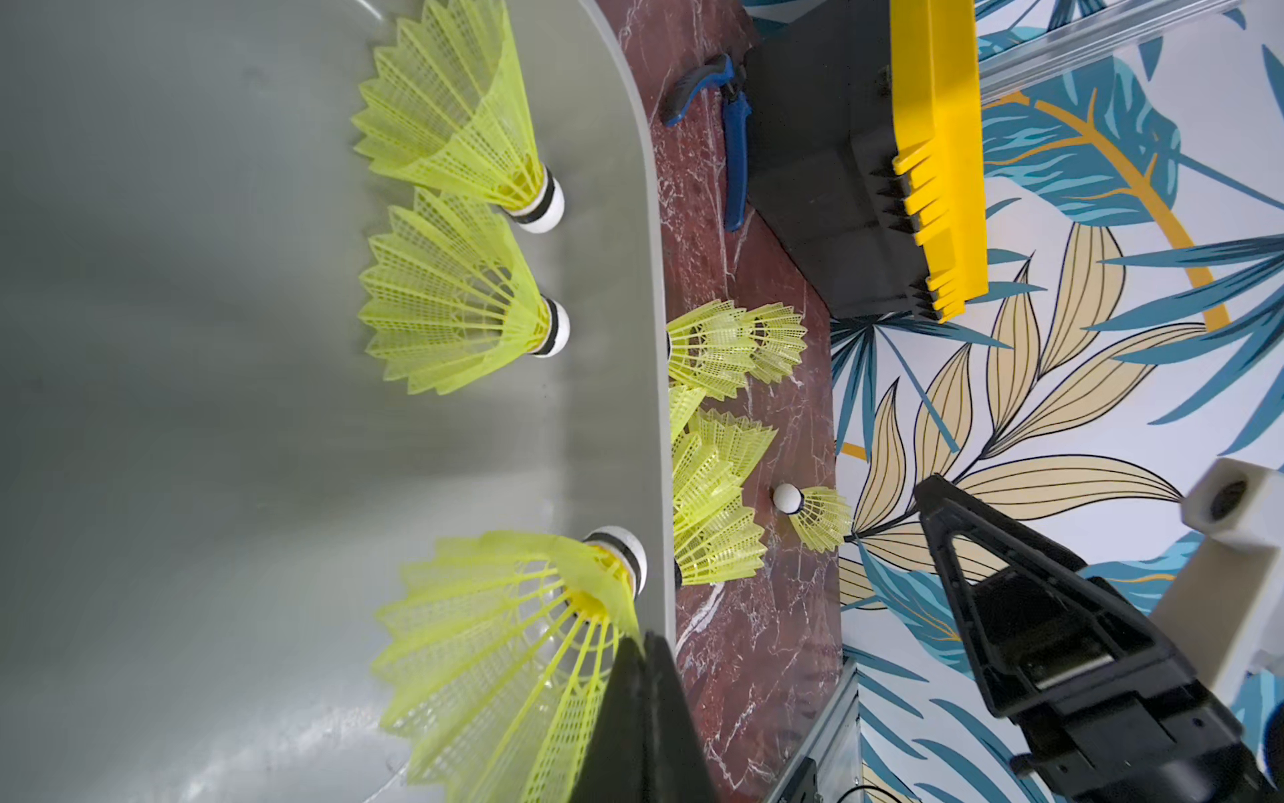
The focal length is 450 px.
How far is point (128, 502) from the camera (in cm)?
11.3
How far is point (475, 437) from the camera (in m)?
0.19
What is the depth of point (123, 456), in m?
0.11
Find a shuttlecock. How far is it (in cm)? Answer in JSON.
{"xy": [465, 129], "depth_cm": 13.9}
